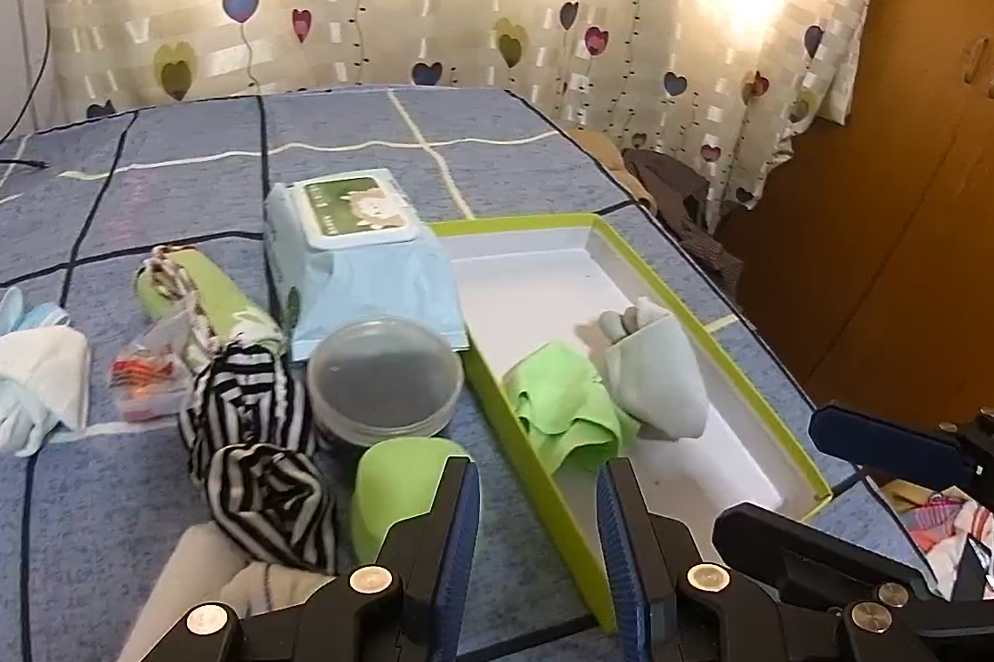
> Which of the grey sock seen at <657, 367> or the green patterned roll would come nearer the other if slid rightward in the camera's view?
the green patterned roll
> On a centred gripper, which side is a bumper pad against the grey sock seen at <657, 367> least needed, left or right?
left
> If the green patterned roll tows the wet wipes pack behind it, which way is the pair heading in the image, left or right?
left
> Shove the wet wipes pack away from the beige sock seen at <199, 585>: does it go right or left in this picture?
right
